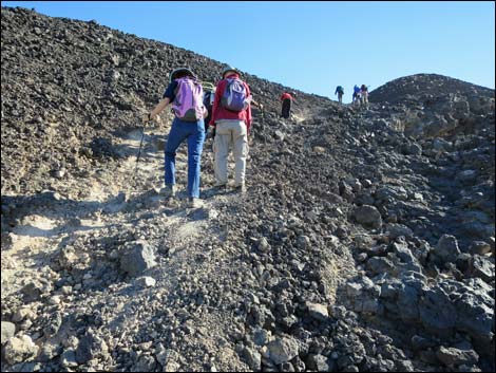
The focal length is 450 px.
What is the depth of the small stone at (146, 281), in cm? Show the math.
Edge pixels: (136, 281), (156, 281)
Actual size ≈ 18.9 cm
Size in the image = 156 - 136 = 20 px
Depth = focal length * actual size / size in the image = 450 * 18.9 / 20 = 425.2 cm
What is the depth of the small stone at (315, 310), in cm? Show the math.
Edge pixels: (307, 309), (328, 313)
Actual size ≈ 21.2 cm
Size in the image = sqrt((328 - 307)^2 + (313 - 309)^2) = 21 px
Depth = focal length * actual size / size in the image = 450 * 21.2 / 21 = 454.3 cm
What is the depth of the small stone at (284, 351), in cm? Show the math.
Edge pixels: (267, 350), (298, 350)
Actual size ≈ 26.7 cm
Size in the image = 298 - 267 = 31 px
Depth = focal length * actual size / size in the image = 450 * 26.7 / 31 = 387.6 cm
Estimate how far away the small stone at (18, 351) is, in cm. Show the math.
Edge pixels: (2, 349), (38, 349)
Actual size ≈ 28.3 cm
Size in the image = 38 - 2 = 36 px
Depth = focal length * actual size / size in the image = 450 * 28.3 / 36 = 353.8 cm
